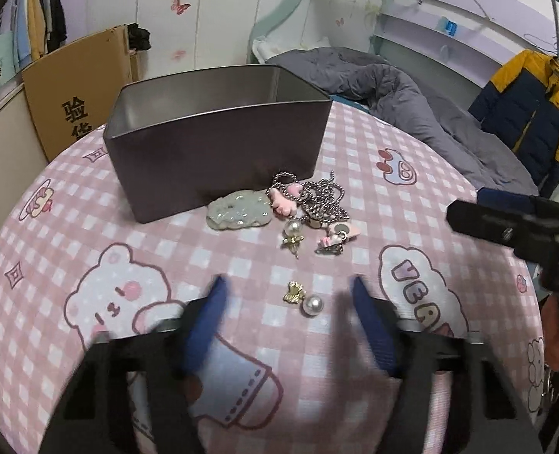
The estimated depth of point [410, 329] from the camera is 0.07 m.
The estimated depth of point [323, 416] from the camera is 0.09 m.
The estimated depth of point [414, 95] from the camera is 0.74 m.
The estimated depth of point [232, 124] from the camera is 0.12 m.
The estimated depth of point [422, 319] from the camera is 0.12 m.
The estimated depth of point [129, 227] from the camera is 0.14 m.
